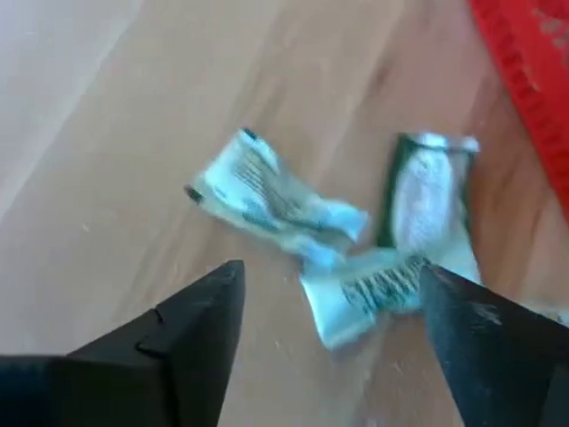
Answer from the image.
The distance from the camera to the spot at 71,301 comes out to 5.1 inches.
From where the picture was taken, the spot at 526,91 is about 5.8 inches away.
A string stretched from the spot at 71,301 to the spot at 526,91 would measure 7.3 inches.
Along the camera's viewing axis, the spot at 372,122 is 5.9 inches out.
